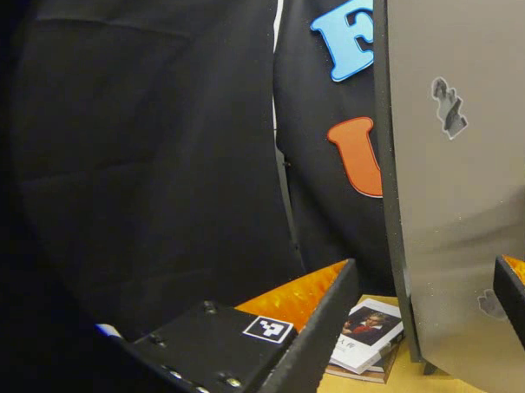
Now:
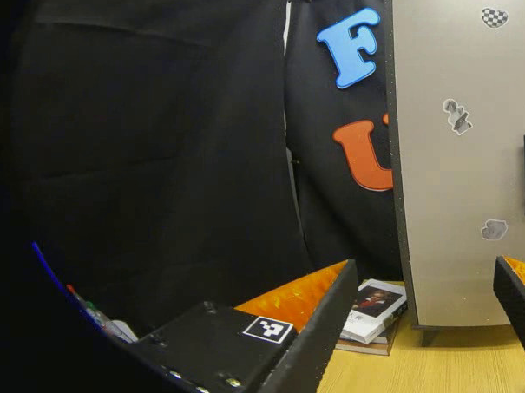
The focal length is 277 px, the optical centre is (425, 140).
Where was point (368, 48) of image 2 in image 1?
[366, 35]
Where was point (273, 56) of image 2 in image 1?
[263, 47]
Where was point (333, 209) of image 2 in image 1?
[329, 216]
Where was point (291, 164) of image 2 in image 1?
[282, 167]
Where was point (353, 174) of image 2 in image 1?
[350, 179]
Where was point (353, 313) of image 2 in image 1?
[345, 339]
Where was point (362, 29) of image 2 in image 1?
[360, 15]
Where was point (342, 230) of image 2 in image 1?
[339, 241]
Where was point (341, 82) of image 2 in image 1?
[336, 75]
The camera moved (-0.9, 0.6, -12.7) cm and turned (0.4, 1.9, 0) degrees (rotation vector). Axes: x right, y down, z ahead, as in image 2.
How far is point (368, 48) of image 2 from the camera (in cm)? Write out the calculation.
Match in image 1: (366, 35)
Lens distortion: too large to triangulate
Estimated depth ≈ 101.4 cm
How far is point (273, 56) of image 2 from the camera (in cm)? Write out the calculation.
Match in image 1: (263, 47)
Lens distortion: too large to triangulate
Estimated depth ≈ 90.8 cm
